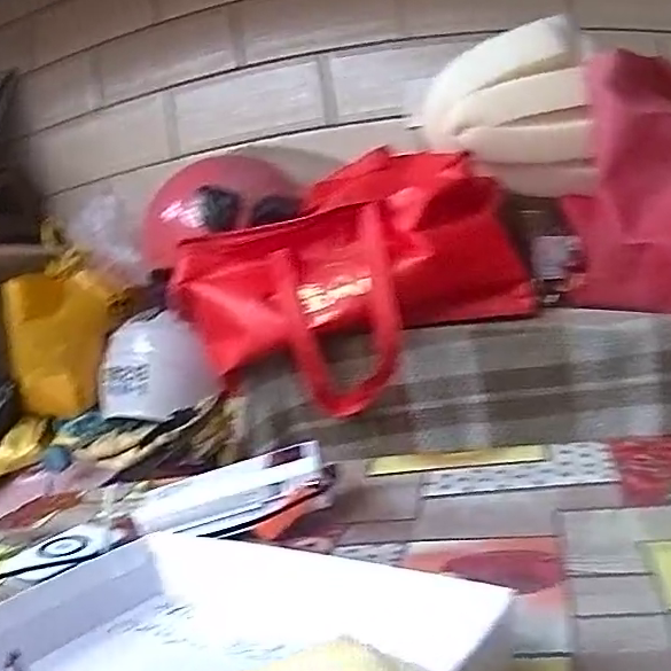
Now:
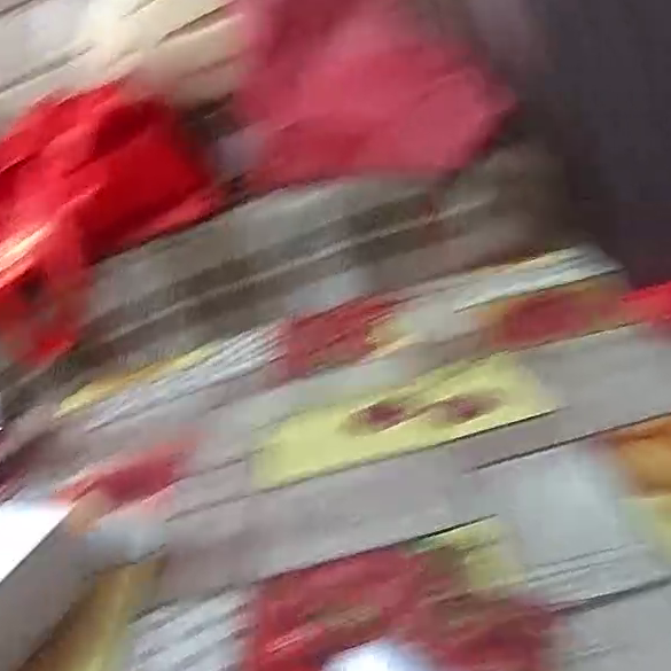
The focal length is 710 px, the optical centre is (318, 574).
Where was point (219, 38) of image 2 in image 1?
[562, 138]
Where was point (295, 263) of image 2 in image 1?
[609, 383]
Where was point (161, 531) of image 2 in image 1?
[573, 630]
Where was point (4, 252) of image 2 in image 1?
[318, 293]
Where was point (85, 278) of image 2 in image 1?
[395, 342]
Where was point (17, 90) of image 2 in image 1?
[326, 133]
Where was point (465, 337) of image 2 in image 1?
out of view
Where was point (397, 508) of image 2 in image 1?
out of view
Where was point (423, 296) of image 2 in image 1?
out of view
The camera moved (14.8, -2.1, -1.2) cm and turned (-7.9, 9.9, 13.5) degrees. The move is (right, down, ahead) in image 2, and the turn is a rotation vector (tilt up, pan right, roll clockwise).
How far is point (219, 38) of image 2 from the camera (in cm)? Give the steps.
Match in image 1: (562, 138)
Lens distortion: too large to triangulate
Depth by eye ~ 64.3 cm
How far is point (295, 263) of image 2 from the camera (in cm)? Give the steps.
Match in image 1: (609, 383)
Lens distortion: too large to triangulate
Depth by eye ~ 70.6 cm
